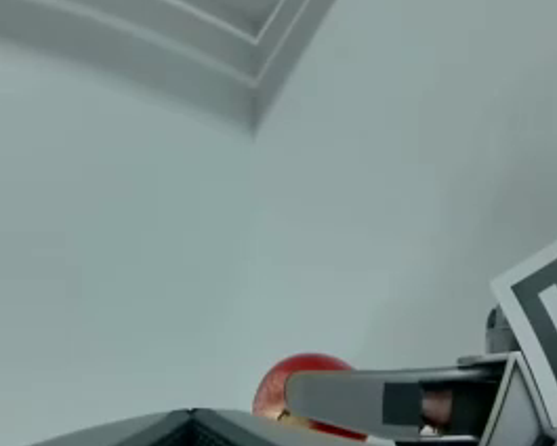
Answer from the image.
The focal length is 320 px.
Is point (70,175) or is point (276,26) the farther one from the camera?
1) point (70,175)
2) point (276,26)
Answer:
2)
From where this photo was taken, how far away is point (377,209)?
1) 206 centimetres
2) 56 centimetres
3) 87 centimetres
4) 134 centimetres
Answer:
2)
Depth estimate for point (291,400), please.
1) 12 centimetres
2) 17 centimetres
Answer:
2)
